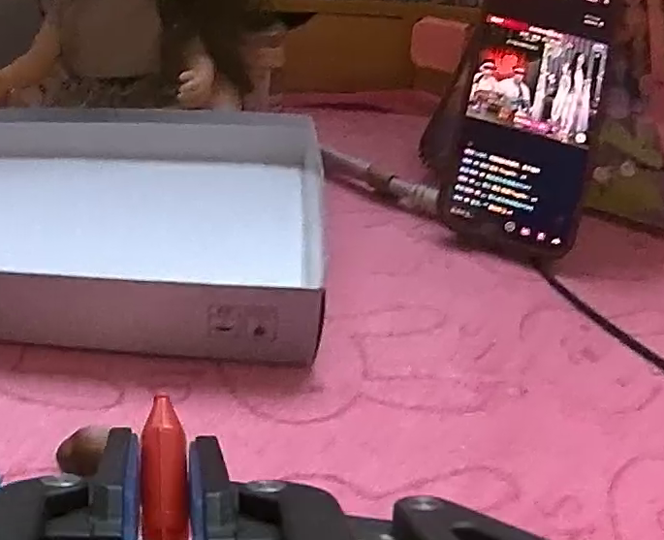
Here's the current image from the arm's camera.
Query: Camera distance of the red crayon at (163, 483), in mm?
Result: 111 mm
Query: What distance separates the phone at (529, 105) from the camera, in mm?
Result: 388 mm
Query: What depth does the camera see the spot at pixel (106, 539) at, in mm?
Result: 85 mm
Query: how far away is the spot at pixel (178, 209) from the camera in this shot
In mm, please.
Result: 408 mm
Query: The spot at pixel (70, 524) vs the spot at pixel (252, 355): is the first one farther from the camera? True or false?
Result: false
Query: How far off is the spot at pixel (3, 145) from whoever took this picture, in mm?
Result: 463 mm
Query: Is the spot at pixel (311, 310) less than 140 mm away from where the picture was taken? True or false?
Result: false
Query: depth from camera for the spot at pixel (9, 2)
In mm, please.
Result: 559 mm
